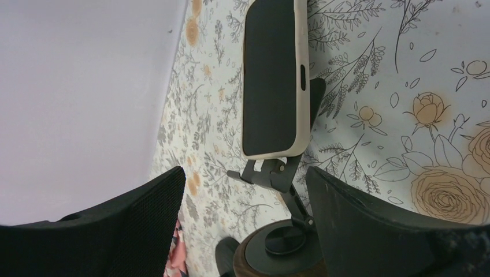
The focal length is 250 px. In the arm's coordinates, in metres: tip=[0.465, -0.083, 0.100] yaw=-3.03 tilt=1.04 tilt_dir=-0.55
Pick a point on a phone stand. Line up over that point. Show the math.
Phone stand: pixel (288, 239)
Spot straight below the gripper: (295, 156)
Error right in the image ≈ -0.008 m
Error up in the image ≈ -0.078 m
Image right, in the arm's axes = (cos(yaw), sin(yaw)) = (cos(-3.03), sin(-3.03)) = (-0.994, -0.111)
Image up, in the arm's axes = (-sin(yaw), cos(yaw)) = (0.111, -0.994)
Move = error right × image right + error up × image up = -0.008 × (-0.994, -0.111) + (-0.078) × (0.111, -0.994) = (-0.001, 0.078) m
Target = tip + move = (0.465, -0.083) + (-0.001, 0.078) = (0.464, -0.005) m
Length of the move = √((-0.001)² + 0.078²) = 0.078 m
Already lined up (within 0.02 m)? 0.078 ≥ 0.02, so no
